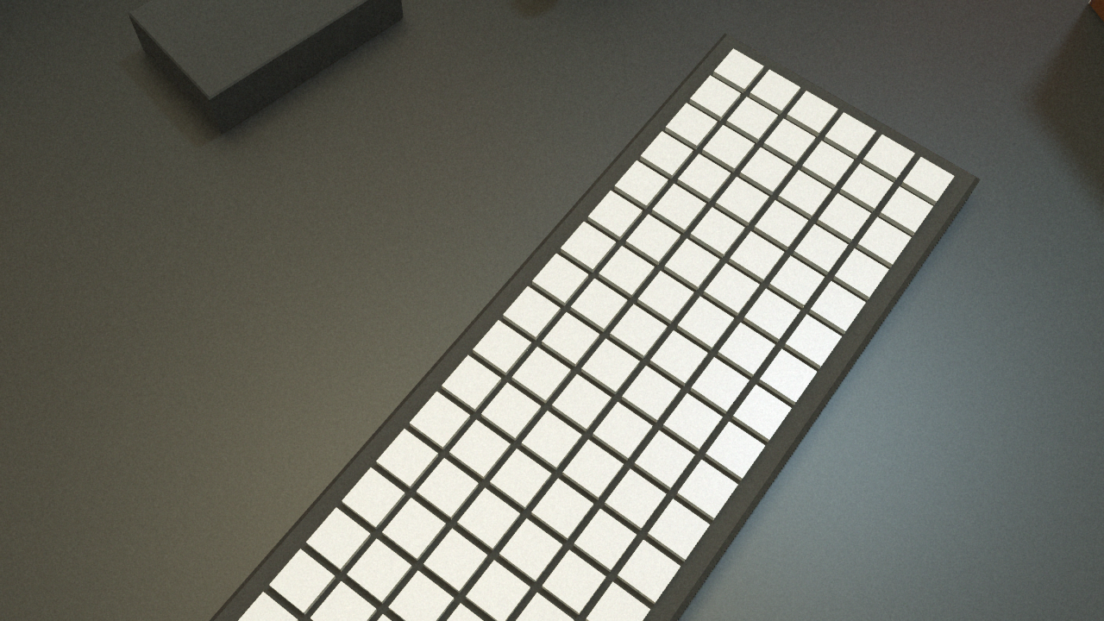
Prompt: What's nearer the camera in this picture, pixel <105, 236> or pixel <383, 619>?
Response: pixel <383, 619>

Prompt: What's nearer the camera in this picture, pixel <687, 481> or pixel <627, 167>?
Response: pixel <687, 481>

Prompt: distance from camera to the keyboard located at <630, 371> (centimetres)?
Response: 45.1 centimetres

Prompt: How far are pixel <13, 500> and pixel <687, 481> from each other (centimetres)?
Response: 25.0 centimetres

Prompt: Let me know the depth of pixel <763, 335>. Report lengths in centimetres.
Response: 46.3 centimetres

